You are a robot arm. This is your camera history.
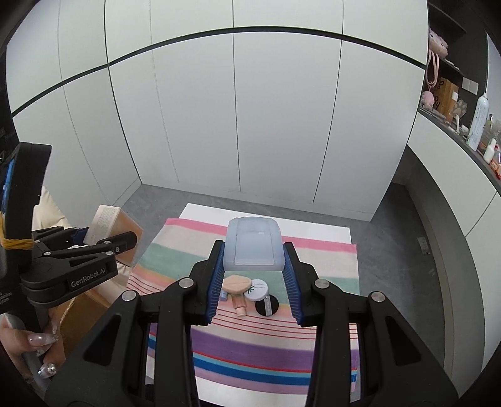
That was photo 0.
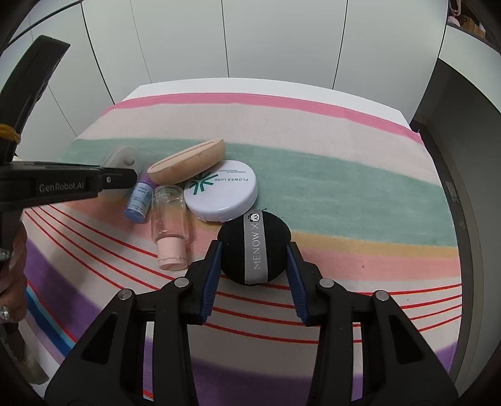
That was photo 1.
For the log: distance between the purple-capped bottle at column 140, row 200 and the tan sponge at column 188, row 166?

Roughly 2.1 inches

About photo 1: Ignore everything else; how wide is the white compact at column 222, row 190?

Roughly 2.1 inches

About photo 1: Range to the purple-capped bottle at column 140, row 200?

Roughly 5.5 inches

